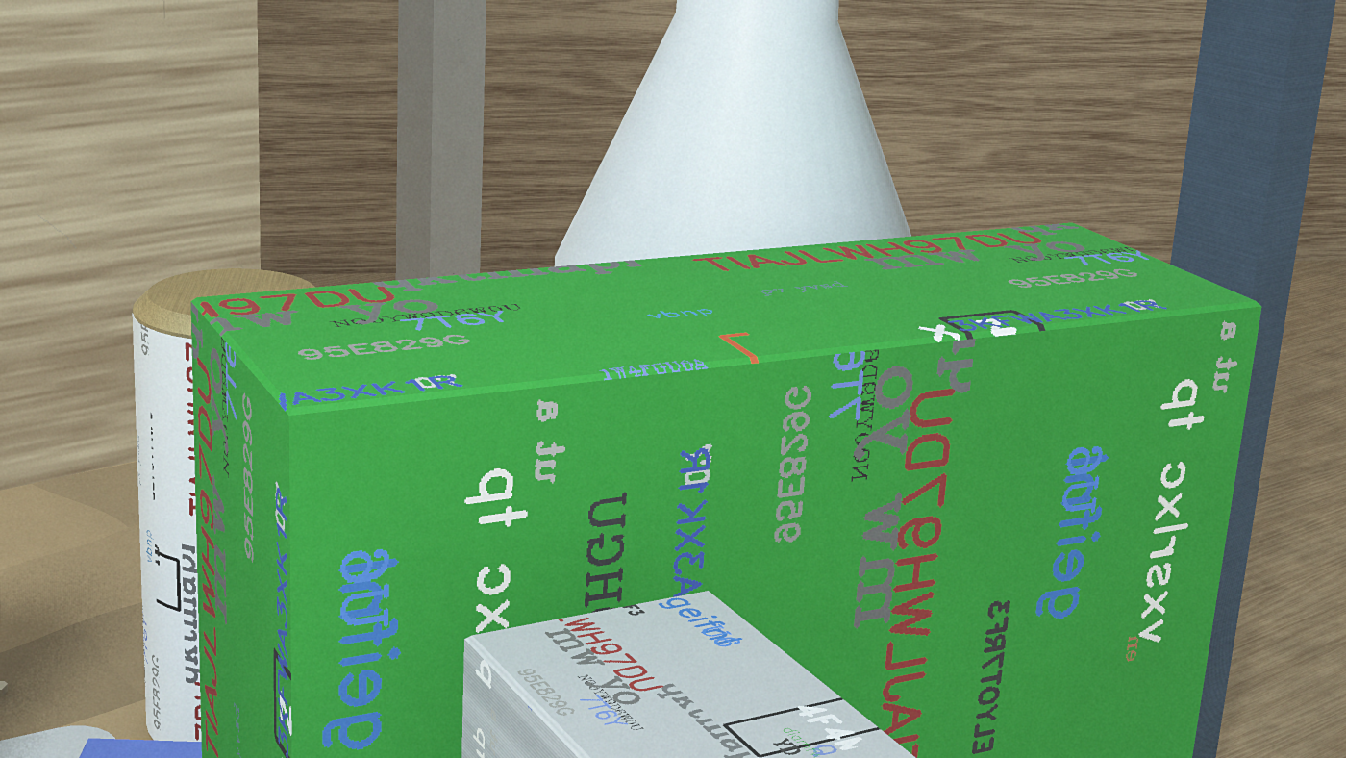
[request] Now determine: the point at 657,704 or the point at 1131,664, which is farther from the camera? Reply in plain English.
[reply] Measured from the camera, the farther of the point at 657,704 and the point at 1131,664 is the point at 1131,664.
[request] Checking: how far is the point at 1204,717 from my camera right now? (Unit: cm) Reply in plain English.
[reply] The scene depth at the point at 1204,717 is 174.9 cm.
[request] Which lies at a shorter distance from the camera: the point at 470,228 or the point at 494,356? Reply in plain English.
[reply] The point at 470,228 and the point at 494,356 differ in depth, and the closer of them is the point at 494,356.
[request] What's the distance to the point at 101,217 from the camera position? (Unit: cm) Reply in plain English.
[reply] Relative to the camera, the point at 101,217 sits at a depth of 91.3 cm.
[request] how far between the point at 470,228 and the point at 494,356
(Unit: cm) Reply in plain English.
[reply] Between the point at 470,228 and the point at 494,356, the distance is 202.2 cm.
